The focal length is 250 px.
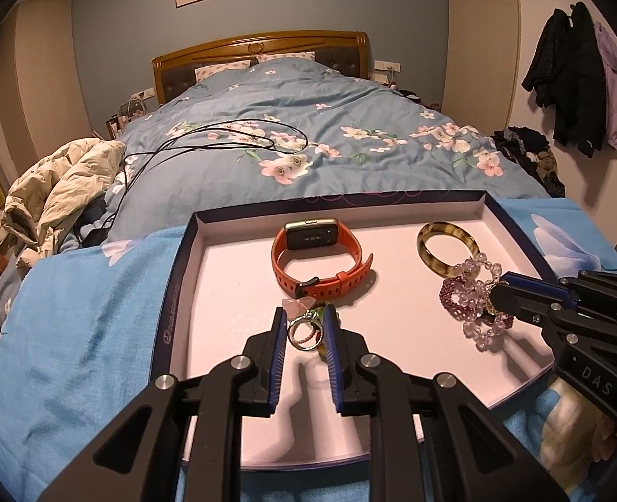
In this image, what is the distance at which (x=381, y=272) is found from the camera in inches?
7.35

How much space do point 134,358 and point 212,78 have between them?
1.921m

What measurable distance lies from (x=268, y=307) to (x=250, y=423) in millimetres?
80

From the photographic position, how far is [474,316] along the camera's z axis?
0.148 meters

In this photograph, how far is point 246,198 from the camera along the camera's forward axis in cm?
39.2

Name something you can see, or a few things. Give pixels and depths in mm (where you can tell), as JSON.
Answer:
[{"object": "orange-strapped smartwatch", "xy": [315, 255], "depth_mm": 201}, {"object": "light blue flowered blanket", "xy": [78, 332]}]

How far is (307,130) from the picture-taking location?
29.02 inches

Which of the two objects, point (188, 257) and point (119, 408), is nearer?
point (119, 408)

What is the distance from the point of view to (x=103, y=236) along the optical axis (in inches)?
16.04

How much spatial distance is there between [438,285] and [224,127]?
0.632m

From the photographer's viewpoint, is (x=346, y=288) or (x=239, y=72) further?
(x=239, y=72)

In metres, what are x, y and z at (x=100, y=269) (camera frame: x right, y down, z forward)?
(-0.211, 0.019, 0.190)

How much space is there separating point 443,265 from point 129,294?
0.259 metres

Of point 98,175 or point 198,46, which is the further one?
point 198,46

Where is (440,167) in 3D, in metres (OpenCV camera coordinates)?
(0.334, -0.209, 0.547)

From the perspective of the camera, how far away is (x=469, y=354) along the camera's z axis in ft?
0.441

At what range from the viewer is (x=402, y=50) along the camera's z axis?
5.304ft

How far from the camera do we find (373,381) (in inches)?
2.90
